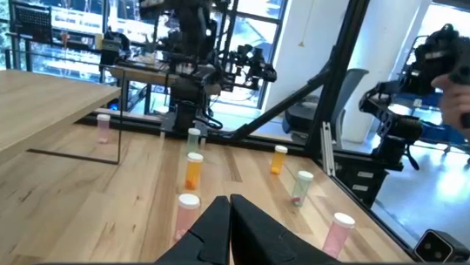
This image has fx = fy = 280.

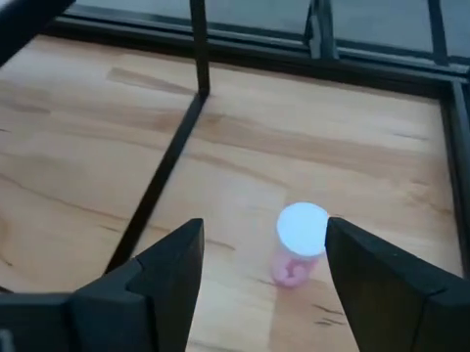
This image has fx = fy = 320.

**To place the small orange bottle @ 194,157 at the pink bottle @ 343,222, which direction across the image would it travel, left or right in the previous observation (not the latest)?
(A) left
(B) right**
(B)

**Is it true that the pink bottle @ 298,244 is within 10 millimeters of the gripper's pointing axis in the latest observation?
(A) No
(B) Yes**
(A)

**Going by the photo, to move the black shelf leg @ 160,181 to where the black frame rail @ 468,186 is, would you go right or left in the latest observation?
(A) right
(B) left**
(A)

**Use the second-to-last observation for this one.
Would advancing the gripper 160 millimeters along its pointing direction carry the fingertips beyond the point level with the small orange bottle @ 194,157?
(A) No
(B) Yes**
(A)

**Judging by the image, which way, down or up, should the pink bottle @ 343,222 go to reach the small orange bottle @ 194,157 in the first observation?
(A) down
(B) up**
(B)

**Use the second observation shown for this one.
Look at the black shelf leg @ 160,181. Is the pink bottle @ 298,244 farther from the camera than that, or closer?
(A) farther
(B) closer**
(B)

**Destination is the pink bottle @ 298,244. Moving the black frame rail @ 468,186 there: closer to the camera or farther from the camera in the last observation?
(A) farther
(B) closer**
(B)

